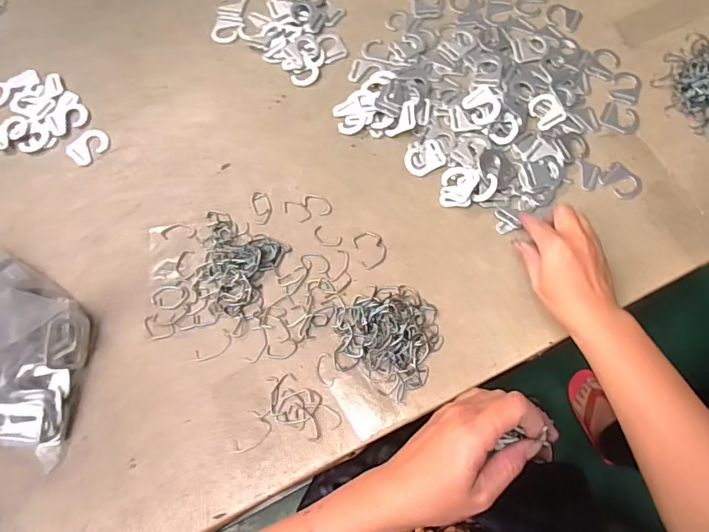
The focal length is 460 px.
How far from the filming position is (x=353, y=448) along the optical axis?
1.474ft

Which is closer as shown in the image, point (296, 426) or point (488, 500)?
point (488, 500)

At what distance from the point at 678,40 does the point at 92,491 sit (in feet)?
2.681

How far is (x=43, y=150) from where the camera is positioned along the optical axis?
628mm

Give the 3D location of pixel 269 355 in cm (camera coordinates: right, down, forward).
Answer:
(-8.3, 9.2, 48.8)

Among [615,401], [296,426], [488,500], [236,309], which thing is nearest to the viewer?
[488,500]

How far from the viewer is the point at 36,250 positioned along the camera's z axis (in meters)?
0.576

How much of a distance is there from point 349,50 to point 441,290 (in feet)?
1.123

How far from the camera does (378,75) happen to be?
586 millimetres

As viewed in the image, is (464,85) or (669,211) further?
(464,85)

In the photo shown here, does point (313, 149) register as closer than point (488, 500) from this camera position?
No

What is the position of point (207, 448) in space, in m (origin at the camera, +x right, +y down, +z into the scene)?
(-0.138, 0.176, 0.467)

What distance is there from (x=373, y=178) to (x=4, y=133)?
45.5 centimetres

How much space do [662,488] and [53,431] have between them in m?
0.539

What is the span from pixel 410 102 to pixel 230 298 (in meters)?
0.298

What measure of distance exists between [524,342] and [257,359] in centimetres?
27.2

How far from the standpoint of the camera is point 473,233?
496mm

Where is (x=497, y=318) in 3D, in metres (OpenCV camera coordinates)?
(0.149, 0.055, 0.460)

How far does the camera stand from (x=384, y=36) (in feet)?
2.004

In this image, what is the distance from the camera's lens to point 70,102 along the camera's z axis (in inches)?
25.52

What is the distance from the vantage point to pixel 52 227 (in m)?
0.585

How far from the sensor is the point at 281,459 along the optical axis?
45.3 centimetres

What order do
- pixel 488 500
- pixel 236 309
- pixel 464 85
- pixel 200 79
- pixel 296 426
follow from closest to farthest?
pixel 488 500 → pixel 296 426 → pixel 236 309 → pixel 464 85 → pixel 200 79
